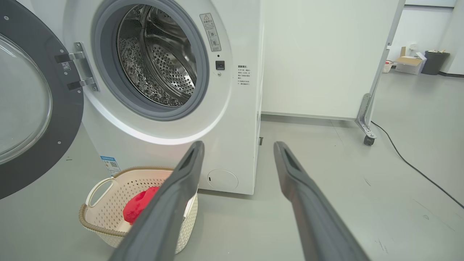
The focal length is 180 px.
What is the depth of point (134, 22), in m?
0.65
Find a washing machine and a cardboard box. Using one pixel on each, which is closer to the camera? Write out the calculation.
Washing machine: pixel (140, 67), depth ≈ 75.1 cm
Cardboard box: pixel (410, 64), depth ≈ 227.6 cm
Comparison: 75.1 < 227.6
Closer: washing machine
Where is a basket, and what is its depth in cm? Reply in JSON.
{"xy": [100, 215], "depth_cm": 47.6}
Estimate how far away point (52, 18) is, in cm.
41.1
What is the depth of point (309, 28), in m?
0.83
